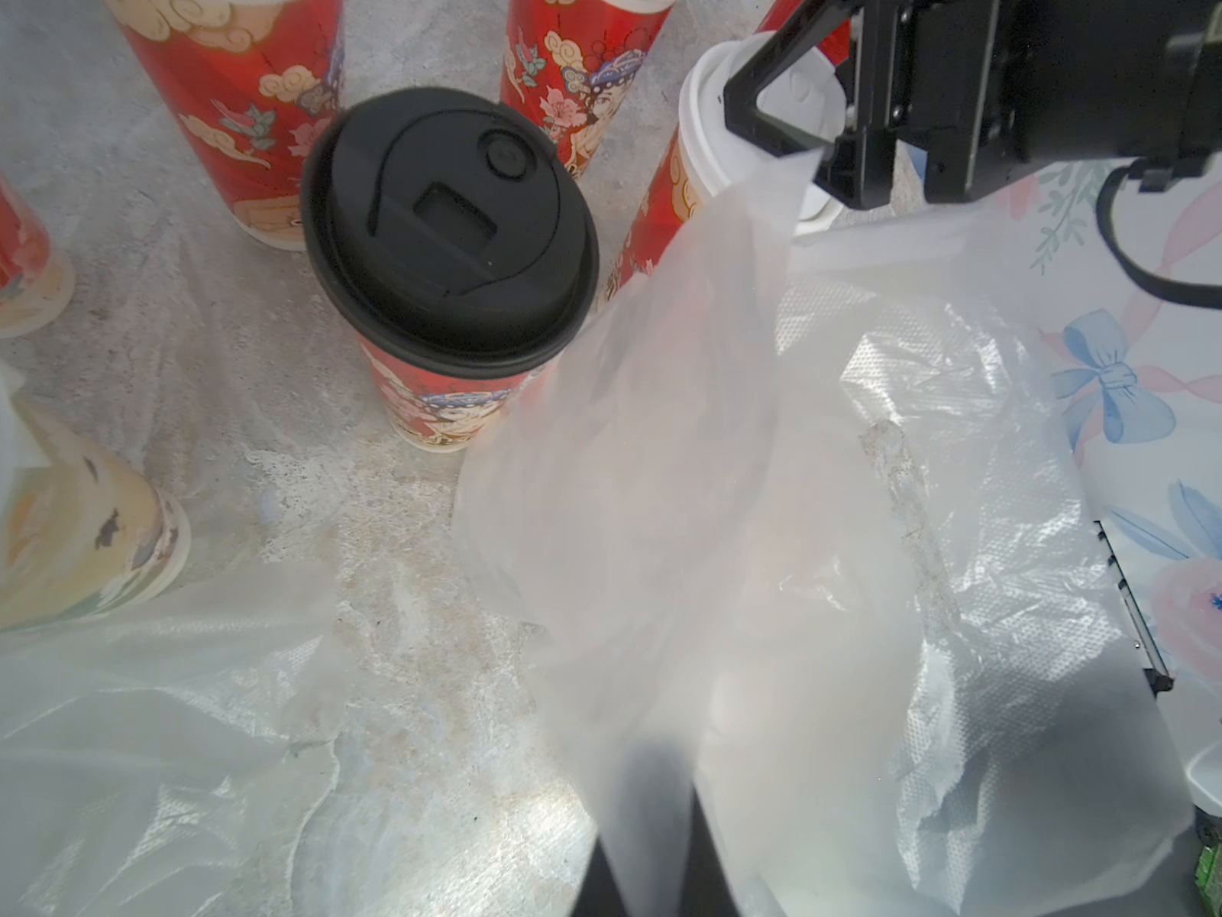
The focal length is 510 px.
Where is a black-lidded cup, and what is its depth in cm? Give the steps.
Pixel: (446, 218)
Edge pixels: (340, 311), (577, 190)
Size in the image = √((577 − 340)² + (311 − 190)²) = 266 px
Physical size ≈ 8.0 cm
Distance = focal length × physical size / size in the image = 510 × 8.0 / 266 = 15.3 cm
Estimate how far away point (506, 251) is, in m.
0.15
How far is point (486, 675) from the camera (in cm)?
29.4
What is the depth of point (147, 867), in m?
0.22
